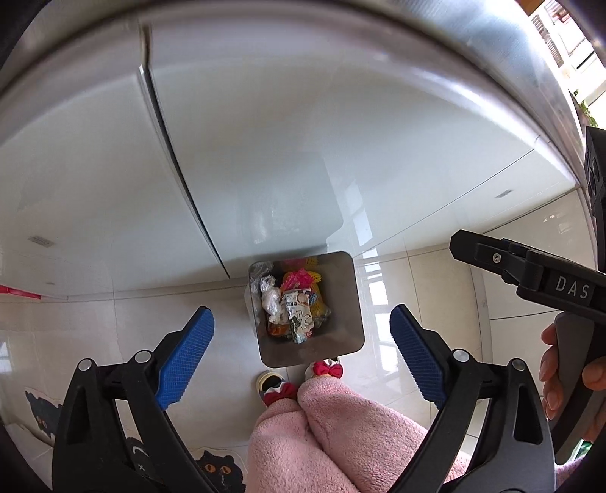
Q: From where this photo was taken, how far away is the spot at [260, 403], in metres? Reply in plain English.
A: The distance from the camera to the spot at [260, 403] is 0.647 m.
Q: Need depth of the spot at [325, 136] from the camera. In metres, please. Reply in plain English.
A: Relative to the camera, the spot at [325, 136] sits at a depth of 0.140 m.
Q: Would you say the spot at [199, 146] or the spot at [124, 118] is farther from the camera? Reply in plain English.
A: Given the spot at [199, 146] and the spot at [124, 118], the farther one from the lens is the spot at [199, 146].
